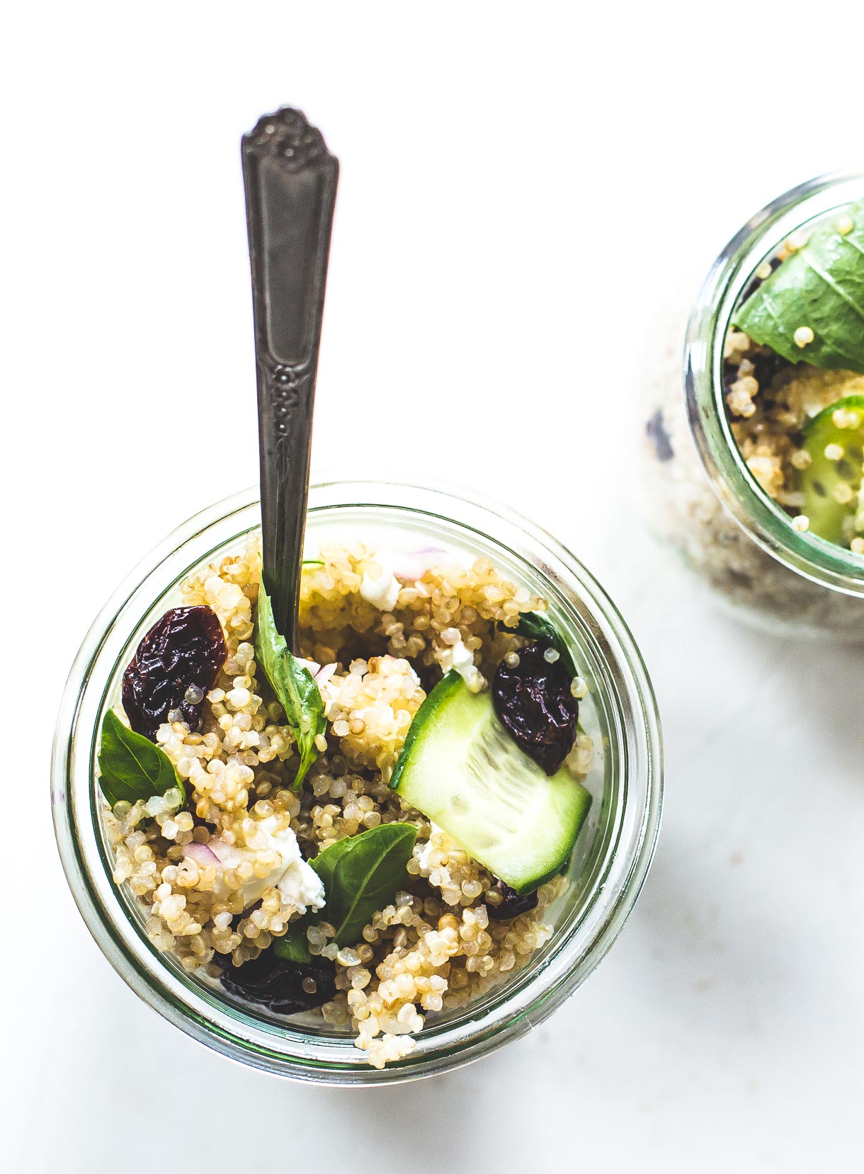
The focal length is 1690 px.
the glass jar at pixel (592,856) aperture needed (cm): 9.5
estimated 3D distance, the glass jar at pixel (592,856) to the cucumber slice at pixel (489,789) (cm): 3.1
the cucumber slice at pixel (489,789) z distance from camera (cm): 25.0
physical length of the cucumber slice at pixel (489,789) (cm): 3.1
